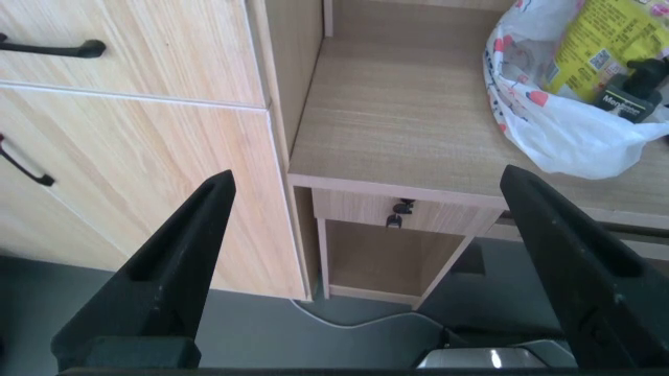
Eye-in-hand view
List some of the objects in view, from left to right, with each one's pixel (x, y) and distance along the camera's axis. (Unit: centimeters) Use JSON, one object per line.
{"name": "light wooden cabinet", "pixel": [123, 166], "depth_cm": 51.2}
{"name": "light wooden cabinet", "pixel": [183, 49], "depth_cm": 32.8}
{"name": "white plastic bag", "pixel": [571, 137], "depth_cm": 43.4}
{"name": "yellow package", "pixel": [599, 44], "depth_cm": 48.2}

